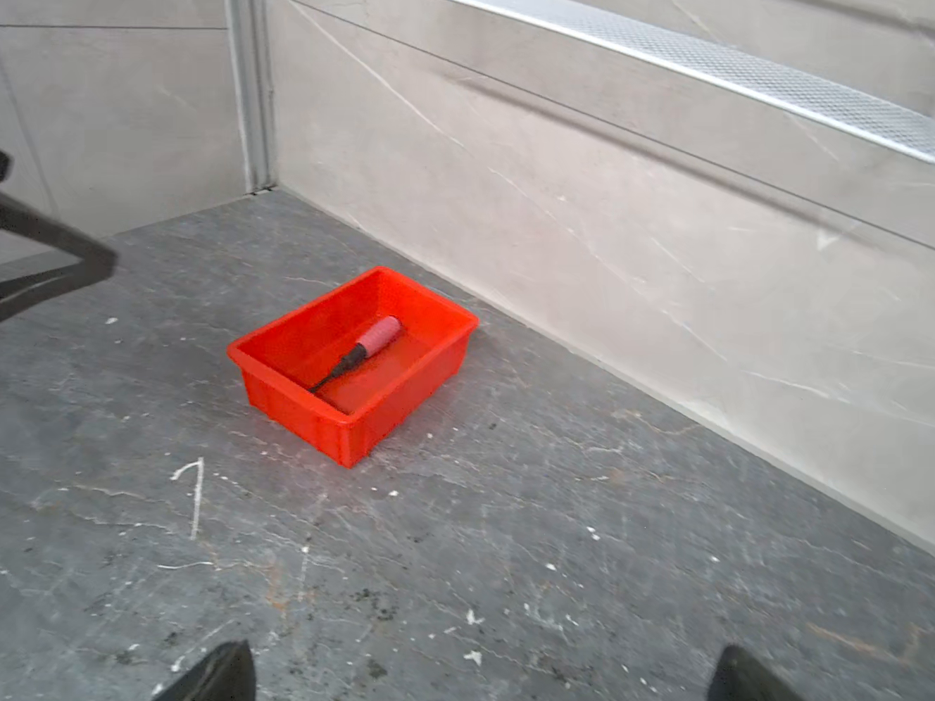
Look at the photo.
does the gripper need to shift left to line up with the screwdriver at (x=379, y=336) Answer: yep
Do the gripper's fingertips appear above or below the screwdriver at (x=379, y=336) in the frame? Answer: below
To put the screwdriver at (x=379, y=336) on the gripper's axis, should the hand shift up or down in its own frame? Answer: down
